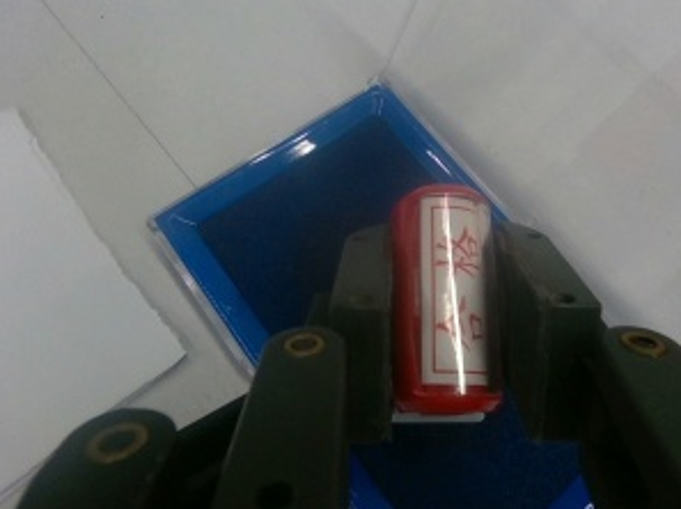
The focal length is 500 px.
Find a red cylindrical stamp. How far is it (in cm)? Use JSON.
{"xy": [443, 358], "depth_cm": 8.7}
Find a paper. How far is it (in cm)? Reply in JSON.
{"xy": [42, 338], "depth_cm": 13.9}
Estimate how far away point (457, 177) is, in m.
0.15
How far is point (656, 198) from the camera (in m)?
0.17
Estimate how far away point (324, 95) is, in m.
0.18
